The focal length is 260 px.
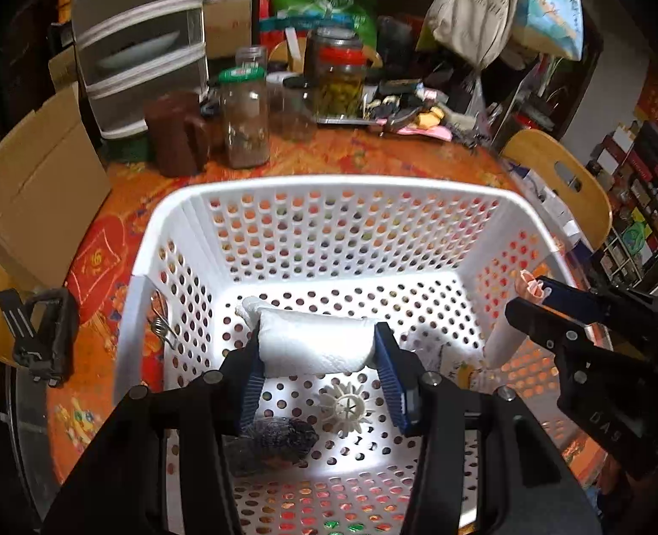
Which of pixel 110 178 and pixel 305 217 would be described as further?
pixel 110 178

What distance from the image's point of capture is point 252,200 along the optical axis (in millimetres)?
170

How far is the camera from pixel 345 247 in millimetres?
227

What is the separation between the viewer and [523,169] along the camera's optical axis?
541 millimetres

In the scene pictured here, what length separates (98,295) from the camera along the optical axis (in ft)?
0.726

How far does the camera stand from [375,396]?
0.201 meters

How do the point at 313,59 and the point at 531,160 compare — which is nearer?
the point at 313,59

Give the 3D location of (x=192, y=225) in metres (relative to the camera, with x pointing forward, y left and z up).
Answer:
(0.165, 0.096, 0.029)

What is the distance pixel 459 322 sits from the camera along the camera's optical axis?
0.247 metres

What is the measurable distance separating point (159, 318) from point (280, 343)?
0.086m

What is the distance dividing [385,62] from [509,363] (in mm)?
1074

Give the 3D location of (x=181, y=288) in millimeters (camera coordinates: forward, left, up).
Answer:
(161, 102, -15)

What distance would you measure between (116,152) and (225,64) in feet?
1.645

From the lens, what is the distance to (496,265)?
232 mm

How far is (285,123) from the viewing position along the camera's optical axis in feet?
1.262

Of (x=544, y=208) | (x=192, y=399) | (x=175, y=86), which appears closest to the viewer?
(x=192, y=399)

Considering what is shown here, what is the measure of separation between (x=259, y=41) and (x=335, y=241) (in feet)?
2.777

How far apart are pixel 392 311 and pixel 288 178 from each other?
15.7cm

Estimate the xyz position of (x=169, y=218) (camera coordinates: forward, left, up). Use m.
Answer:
(0.142, 0.101, 0.031)

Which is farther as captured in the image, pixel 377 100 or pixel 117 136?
pixel 377 100

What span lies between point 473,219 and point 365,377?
0.571ft

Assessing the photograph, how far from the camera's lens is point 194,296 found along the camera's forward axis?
18.4 centimetres

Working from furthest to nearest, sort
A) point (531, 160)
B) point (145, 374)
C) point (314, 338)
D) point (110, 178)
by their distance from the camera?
point (531, 160) > point (110, 178) > point (145, 374) > point (314, 338)
